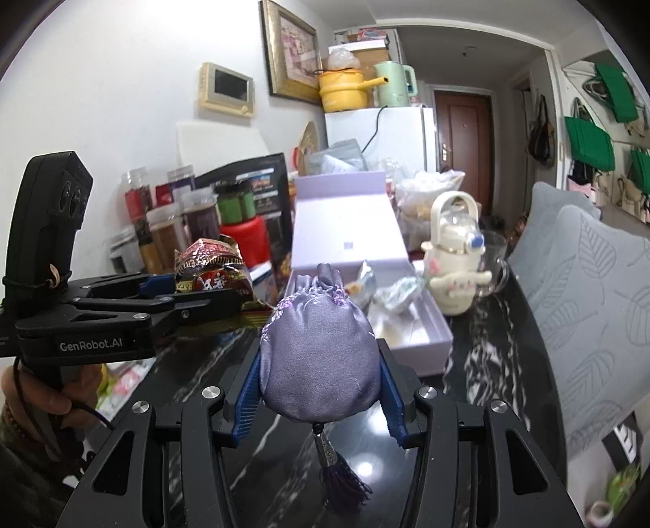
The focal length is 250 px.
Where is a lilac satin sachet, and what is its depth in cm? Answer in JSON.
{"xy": [319, 369], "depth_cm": 9.1}
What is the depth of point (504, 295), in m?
0.399
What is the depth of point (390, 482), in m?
0.174
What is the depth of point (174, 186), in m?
0.404
